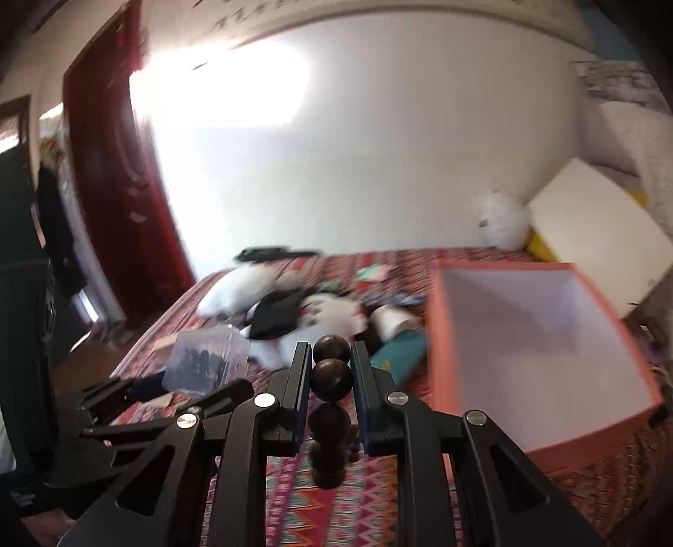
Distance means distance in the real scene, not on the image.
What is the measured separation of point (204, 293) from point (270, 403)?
852mm

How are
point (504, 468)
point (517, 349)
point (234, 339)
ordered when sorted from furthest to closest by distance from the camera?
point (517, 349)
point (234, 339)
point (504, 468)

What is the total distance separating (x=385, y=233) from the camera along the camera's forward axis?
861 millimetres

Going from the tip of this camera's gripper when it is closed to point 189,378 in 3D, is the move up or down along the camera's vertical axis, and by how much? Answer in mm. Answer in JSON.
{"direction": "down", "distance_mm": 24}

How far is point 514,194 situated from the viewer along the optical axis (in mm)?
680

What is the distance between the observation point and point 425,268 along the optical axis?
67.8 cm

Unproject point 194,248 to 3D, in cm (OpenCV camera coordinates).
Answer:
(-61.9, -17.1, 105.1)

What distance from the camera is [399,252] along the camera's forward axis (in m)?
0.797

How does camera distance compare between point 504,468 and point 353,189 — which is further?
point 353,189

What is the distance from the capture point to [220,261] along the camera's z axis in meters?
1.061

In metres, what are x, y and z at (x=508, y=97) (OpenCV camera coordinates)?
(0.569, -0.604, 0.514)

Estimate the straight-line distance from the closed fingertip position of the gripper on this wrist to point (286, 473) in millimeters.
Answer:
269

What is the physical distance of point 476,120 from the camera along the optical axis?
59.6cm

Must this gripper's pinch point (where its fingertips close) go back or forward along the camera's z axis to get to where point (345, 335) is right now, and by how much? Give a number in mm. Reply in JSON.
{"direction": "forward", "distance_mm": 286}

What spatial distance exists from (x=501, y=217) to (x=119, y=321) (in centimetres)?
233.5

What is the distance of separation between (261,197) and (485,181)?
2.564 ft

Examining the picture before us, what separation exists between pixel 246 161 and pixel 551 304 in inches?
39.27

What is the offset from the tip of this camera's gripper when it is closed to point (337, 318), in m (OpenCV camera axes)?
(0.009, 0.017, 0.294)

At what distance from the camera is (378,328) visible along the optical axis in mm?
451

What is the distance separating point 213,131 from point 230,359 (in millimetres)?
954

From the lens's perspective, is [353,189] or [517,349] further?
[353,189]

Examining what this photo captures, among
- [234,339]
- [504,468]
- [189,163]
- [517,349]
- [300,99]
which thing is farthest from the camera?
[189,163]

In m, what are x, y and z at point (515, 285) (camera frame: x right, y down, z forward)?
(0.350, -0.001, 0.403)

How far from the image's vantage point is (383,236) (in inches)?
34.12

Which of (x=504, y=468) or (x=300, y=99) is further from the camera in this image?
(x=300, y=99)

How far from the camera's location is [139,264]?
59.27 inches

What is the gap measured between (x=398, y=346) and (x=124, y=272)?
6.189ft
